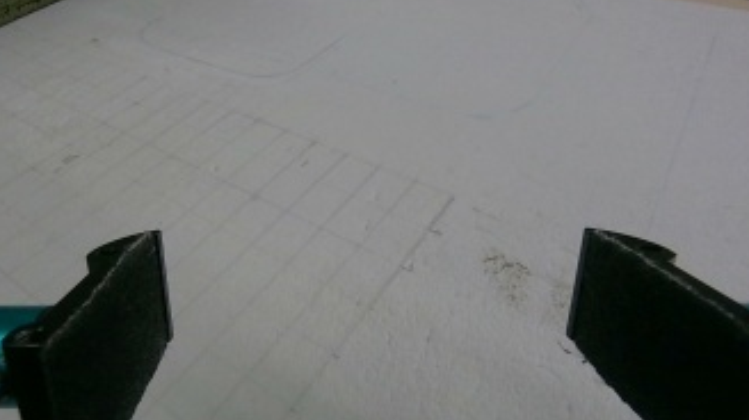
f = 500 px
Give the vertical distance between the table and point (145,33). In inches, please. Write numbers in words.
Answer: Zero inches
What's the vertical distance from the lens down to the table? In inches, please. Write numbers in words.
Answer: Six inches
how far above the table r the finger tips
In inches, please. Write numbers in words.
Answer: Three inches
